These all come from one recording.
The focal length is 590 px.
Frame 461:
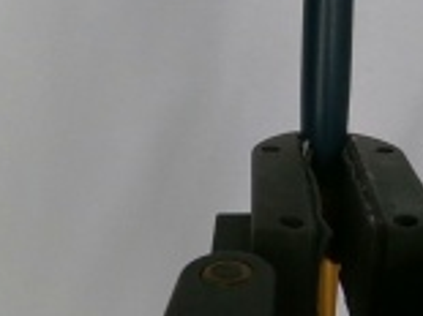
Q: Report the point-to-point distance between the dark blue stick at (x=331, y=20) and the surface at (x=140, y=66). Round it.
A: ~10cm
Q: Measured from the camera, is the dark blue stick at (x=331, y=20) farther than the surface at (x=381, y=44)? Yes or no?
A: no
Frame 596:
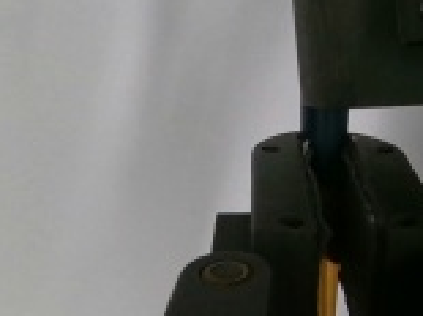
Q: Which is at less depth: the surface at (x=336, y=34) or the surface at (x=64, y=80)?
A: the surface at (x=336, y=34)
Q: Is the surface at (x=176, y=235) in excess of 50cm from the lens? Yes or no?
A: no
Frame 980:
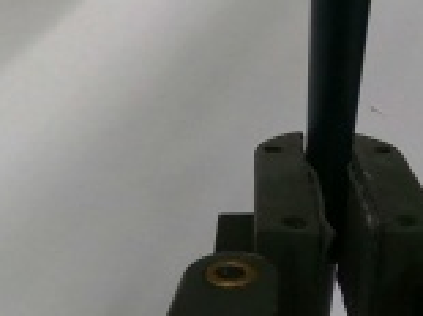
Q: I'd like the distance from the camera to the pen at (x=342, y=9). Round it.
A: ~8cm
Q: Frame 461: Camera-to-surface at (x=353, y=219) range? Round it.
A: ~9cm
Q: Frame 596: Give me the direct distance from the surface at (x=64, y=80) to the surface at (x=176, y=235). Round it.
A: ~6cm
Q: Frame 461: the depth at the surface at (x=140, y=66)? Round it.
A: ~18cm
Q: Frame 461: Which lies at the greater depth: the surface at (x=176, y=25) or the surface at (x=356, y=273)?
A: the surface at (x=176, y=25)
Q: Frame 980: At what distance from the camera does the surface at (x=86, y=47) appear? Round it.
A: ~23cm
